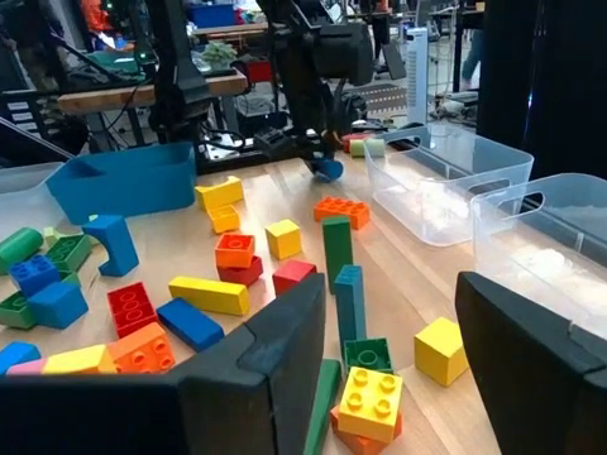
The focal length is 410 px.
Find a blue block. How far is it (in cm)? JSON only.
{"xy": [186, 321], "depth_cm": 34.8}
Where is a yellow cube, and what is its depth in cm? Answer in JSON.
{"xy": [441, 360], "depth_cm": 28.2}
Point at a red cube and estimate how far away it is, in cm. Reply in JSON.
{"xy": [295, 269], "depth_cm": 38.1}
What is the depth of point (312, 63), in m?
0.534
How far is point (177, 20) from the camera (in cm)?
61.9
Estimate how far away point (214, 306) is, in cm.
37.7
